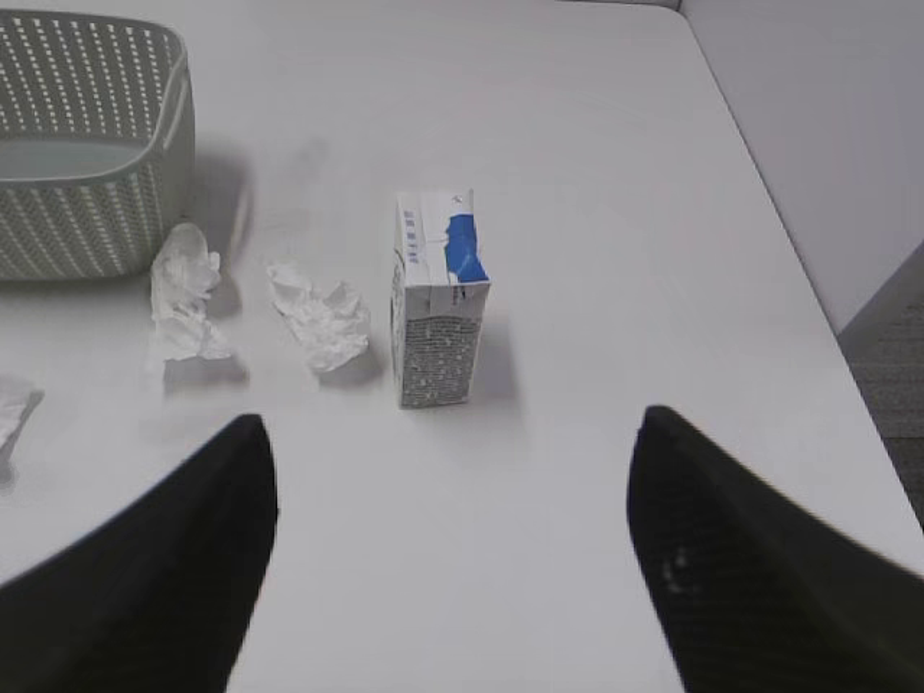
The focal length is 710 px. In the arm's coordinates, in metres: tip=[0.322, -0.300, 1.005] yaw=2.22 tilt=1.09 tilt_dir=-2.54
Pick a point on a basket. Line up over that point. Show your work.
Basket: pixel (87, 189)
Going straight down, the gripper lands: below the image
Offset right in the image ≈ -0.167 m
Offset up in the image ≈ 0.220 m
Image right, in the arm's axes = (cos(yaw), sin(yaw)) = (cos(2.22), sin(2.22)) = (-0.605, 0.797)
Image up, in the arm's axes = (-sin(yaw), cos(yaw)) = (-0.797, -0.605)
Move = offset right · image right + offset up · image up = -0.167 · (-0.605, 0.797) + 0.220 · (-0.797, -0.605) = (-0.074, -0.266) m
Target = tip + move = (0.322, -0.300) + (-0.074, -0.266) = (0.248, -0.566) m
Distance to move = √((-0.074)² + (-0.266)²) = 0.276 m
Lined up before the move (within 0.02 m)? 0.276 ≥ 0.02, so no
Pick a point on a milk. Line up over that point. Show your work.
Milk: pixel (436, 303)
Going straight down, the gripper lands: below the image
Offset right in the image ≈ 0.006 m
Offset up in the image ≈ 0.150 m
Image right, in the arm's axes = (cos(yaw), sin(yaw)) = (cos(2.22), sin(2.22)) = (-0.605, 0.797)
Image up, in the arm's axes = (-sin(yaw), cos(yaw)) = (-0.797, -0.605)
Move = offset right · image right + offset up · image up = 0.006 · (-0.605, 0.797) + 0.150 · (-0.797, -0.605) = (-0.123, -0.086) m
Target = tip + move = (0.322, -0.300) + (-0.123, -0.086) = (0.199, -0.386) m
Distance to move = √((-0.123)² + (-0.086)²) = 0.150 m
Lined up before the move (within 0.02 m)? 0.150 ≥ 0.02, so no
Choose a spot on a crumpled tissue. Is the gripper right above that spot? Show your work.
Crumpled tissue: pixel (321, 316)
Going straight down, the gripper lands: below the image
Offset right in the image ≈ -0.053 m
Offset up in the image ≈ 0.191 m
Image right, in the arm's axes = (cos(yaw), sin(yaw)) = (cos(2.22), sin(2.22)) = (-0.605, 0.797)
Image up, in the arm's axes = (-sin(yaw), cos(yaw)) = (-0.797, -0.605)
Move = offset right · image right + offset up · image up = -0.053 · (-0.605, 0.797) + 0.191 · (-0.797, -0.605) = (-0.120, -0.158) m
Target = tip + move = (0.322, -0.300) + (-0.120, -0.158) = (0.202, -0.458) m
Distance to move = √((-0.120)² + (-0.158)²) = 0.198 m
Lined up (within 0.02 m)? 0.198 ≥ 0.02, so no
